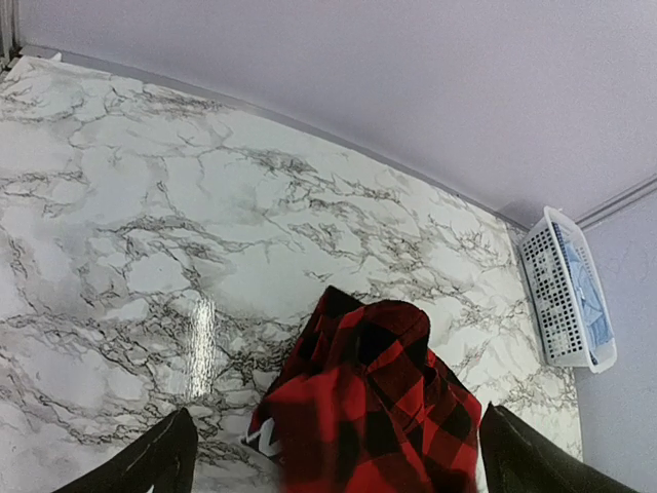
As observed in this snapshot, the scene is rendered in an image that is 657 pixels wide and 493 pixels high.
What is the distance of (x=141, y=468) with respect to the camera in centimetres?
6.2

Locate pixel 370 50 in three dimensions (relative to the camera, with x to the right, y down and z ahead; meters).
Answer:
(0.043, -0.251, 0.379)

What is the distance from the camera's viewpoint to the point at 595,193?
0.650 metres

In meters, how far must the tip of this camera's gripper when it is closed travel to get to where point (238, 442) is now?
0.221

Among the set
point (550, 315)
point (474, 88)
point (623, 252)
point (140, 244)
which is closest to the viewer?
point (140, 244)

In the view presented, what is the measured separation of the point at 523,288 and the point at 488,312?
0.540 ft

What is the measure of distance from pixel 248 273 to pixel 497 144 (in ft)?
1.504

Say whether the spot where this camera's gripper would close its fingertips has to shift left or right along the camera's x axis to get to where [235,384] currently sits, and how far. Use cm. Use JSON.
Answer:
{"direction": "left", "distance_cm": 9.0}

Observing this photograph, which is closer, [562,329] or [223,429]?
[223,429]

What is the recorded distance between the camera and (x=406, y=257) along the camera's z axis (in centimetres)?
47.1

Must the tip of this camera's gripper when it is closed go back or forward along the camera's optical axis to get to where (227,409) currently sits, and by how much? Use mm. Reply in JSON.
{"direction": "forward", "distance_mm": 180}

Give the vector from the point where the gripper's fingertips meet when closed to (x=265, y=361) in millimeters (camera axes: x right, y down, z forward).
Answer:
(-66, 48, 217)

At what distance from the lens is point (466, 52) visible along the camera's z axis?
37.4 centimetres

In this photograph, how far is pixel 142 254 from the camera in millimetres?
286

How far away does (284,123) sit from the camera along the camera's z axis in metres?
0.457

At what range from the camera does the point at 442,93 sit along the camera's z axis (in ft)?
1.439

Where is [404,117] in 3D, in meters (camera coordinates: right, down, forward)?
(0.104, -0.202, 0.482)

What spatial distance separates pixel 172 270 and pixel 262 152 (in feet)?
0.623

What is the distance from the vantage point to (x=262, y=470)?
0.864ft

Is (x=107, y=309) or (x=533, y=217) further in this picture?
(x=533, y=217)

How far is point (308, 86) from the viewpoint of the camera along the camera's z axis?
0.429 metres

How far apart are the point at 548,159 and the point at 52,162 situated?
752mm

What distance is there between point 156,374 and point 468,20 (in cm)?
49.7

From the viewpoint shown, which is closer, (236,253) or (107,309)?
(107,309)

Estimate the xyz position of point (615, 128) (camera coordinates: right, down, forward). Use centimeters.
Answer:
(51.3, -22.8, 46.3)

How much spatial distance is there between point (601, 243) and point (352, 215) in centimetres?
70.4

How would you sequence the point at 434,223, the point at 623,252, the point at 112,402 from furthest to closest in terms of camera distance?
the point at 623,252, the point at 434,223, the point at 112,402
